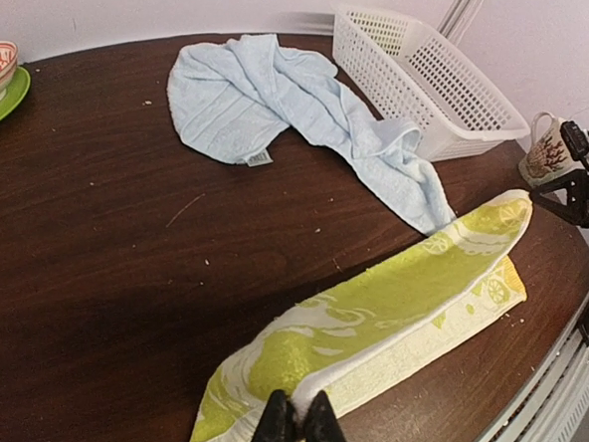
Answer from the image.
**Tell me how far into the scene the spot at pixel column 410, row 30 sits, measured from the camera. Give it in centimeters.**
59.8 centimeters.

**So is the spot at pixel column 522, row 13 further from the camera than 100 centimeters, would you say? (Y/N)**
N.

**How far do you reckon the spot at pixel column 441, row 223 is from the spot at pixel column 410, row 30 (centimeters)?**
45.5 centimeters.

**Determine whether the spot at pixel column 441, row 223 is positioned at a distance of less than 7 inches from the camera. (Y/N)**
N.

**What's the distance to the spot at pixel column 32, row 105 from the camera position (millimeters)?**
337 millimeters.

